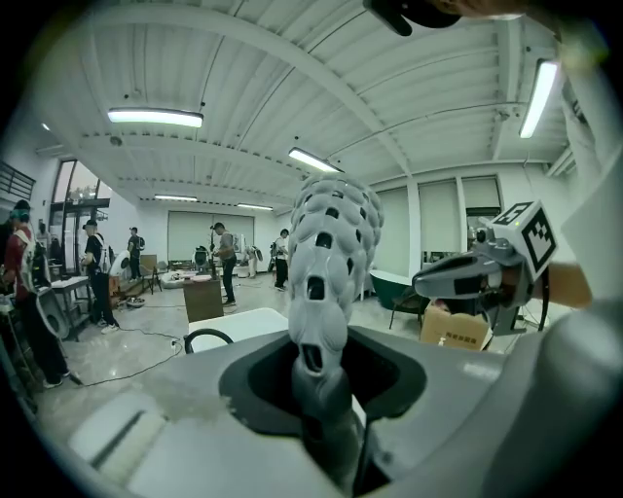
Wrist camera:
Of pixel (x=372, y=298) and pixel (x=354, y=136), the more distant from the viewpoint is pixel (x=372, y=298).
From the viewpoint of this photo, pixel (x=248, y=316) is 1.2 m away.
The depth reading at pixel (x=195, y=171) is 2.4 m.
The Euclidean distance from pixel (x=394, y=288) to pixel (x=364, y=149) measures 2.4 m.
